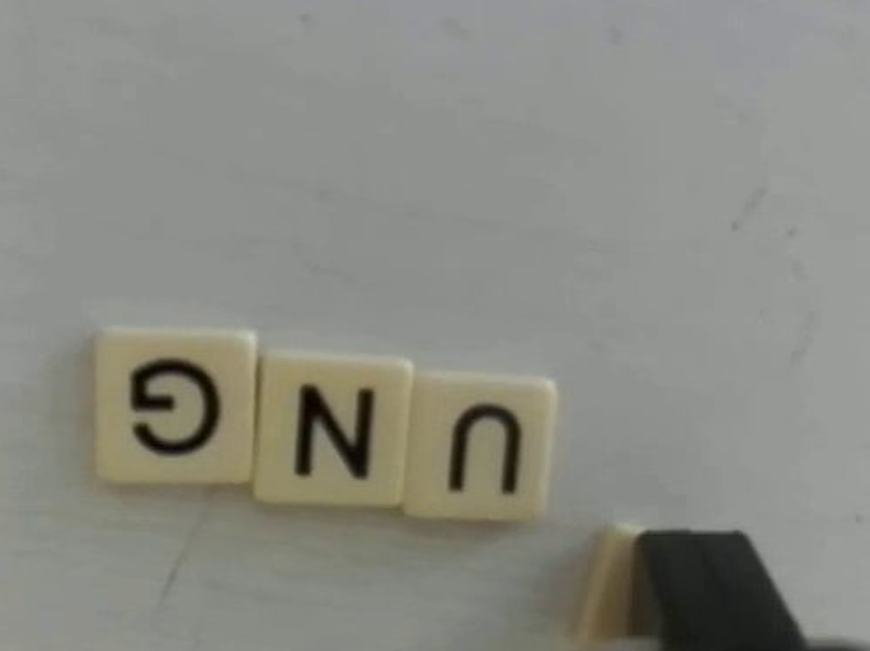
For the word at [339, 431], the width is 1.9 cm.
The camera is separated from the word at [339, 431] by 16.1 cm.
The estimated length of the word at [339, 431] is 5.7 cm.
